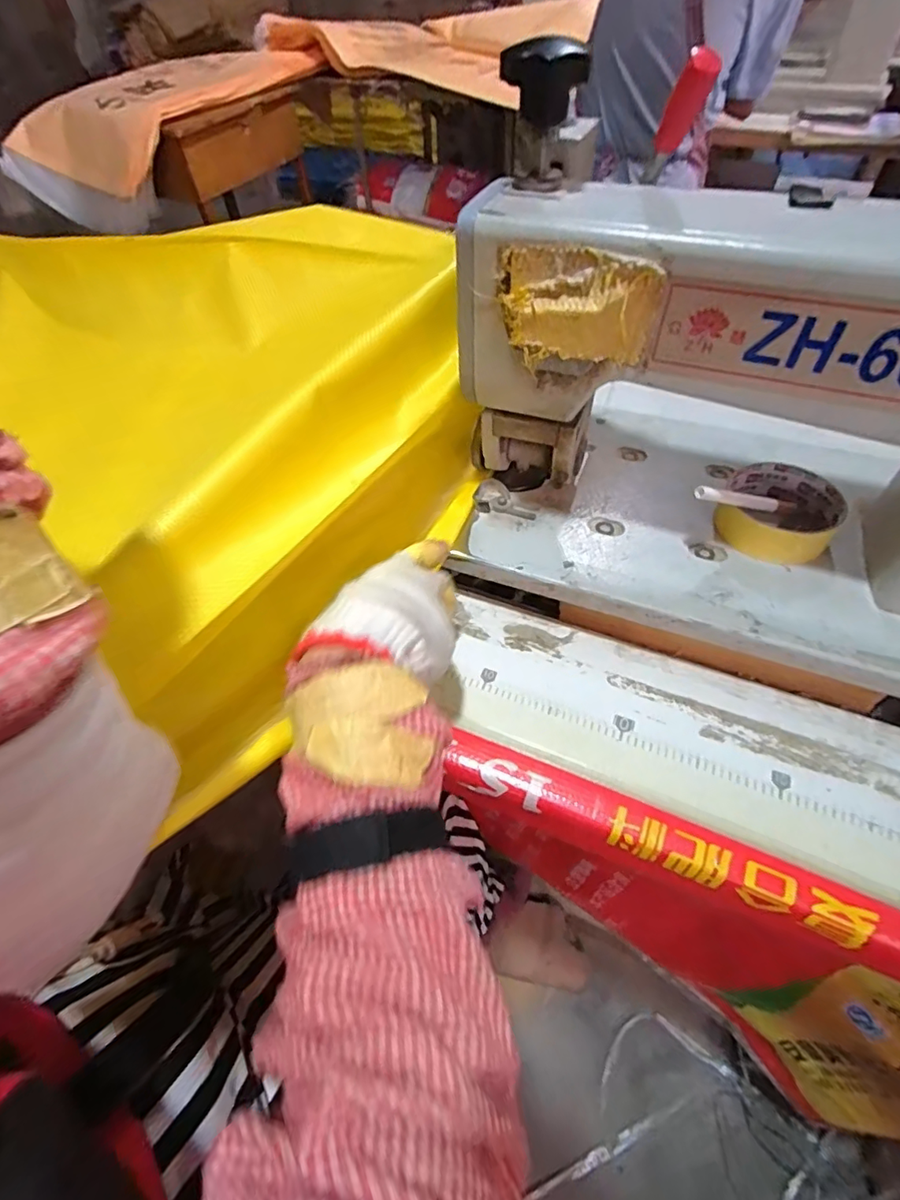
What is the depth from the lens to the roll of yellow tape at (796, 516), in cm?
39.8
